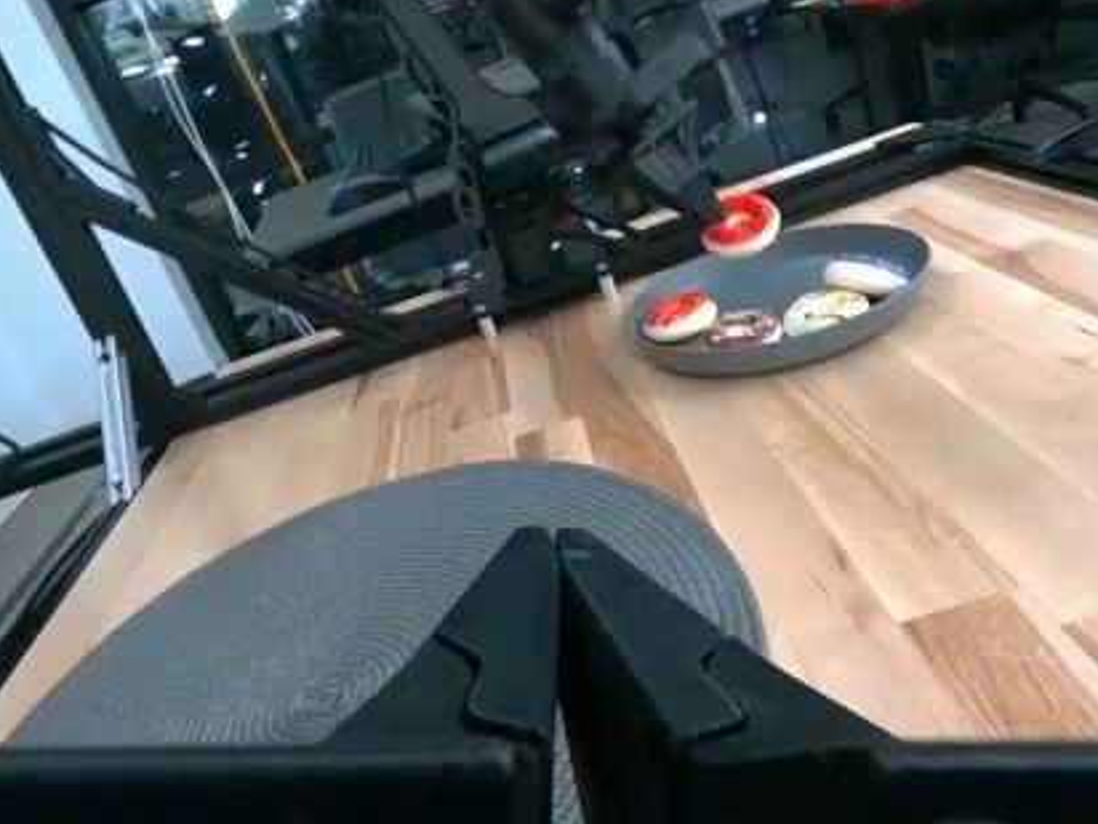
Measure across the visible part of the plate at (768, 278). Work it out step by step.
Actual size ≈ 18.5 cm
Edges: (634, 344), (928, 259)
Apparent size = √((928 − 634)² + (344 − 259)²) = 306 px
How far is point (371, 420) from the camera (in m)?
0.651
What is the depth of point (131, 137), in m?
3.719
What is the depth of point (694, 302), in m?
0.577
